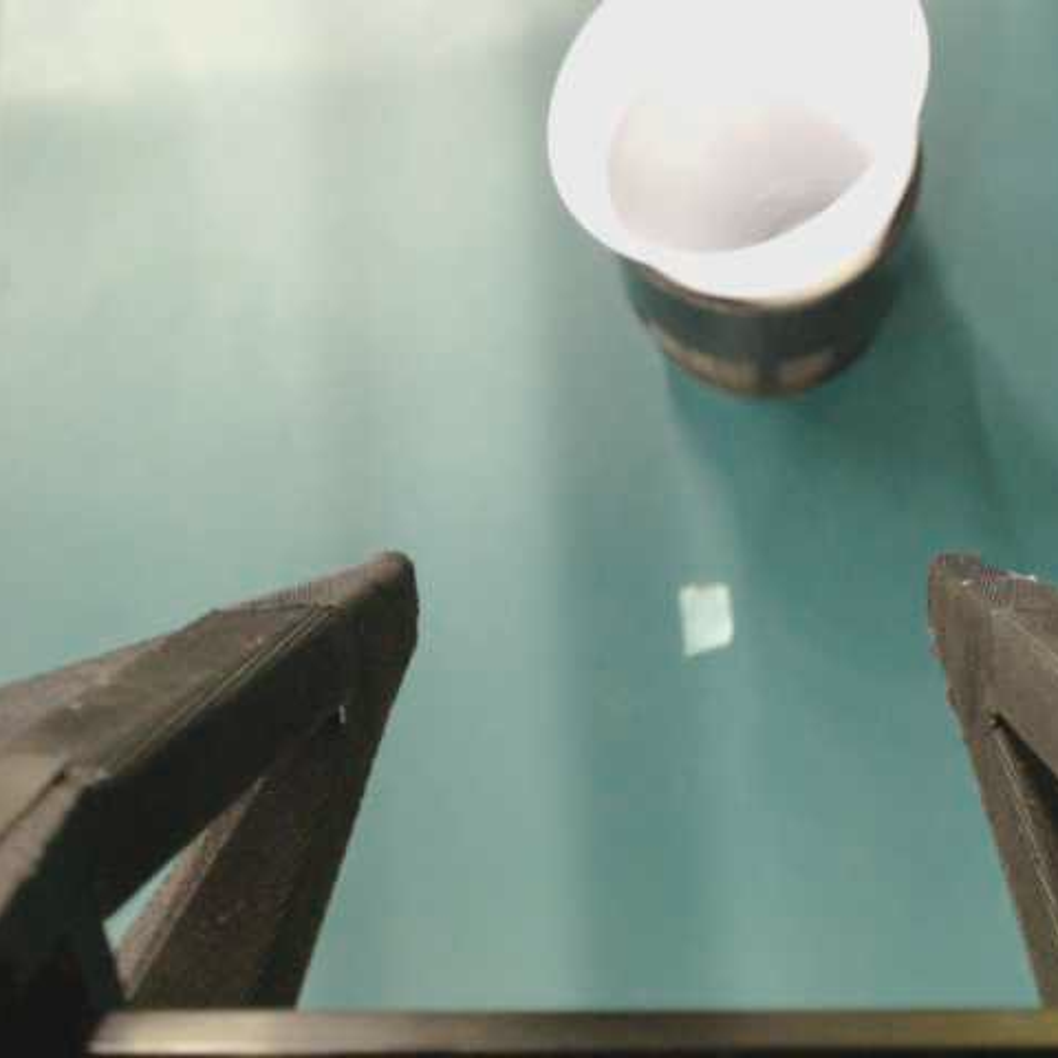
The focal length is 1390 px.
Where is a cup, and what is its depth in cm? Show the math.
Position in the image: (735, 137)
Edge pixels: (560, 197), (915, 197)
Size in pixels = 915 - 560 = 355 px
Physical size: about 7.8 cm
Depth = focal length * physical size / size in pixels = 1390 * 7.8 / 355 = 30.5 cm
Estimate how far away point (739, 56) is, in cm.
31.6
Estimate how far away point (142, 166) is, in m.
0.40
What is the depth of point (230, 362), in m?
0.38
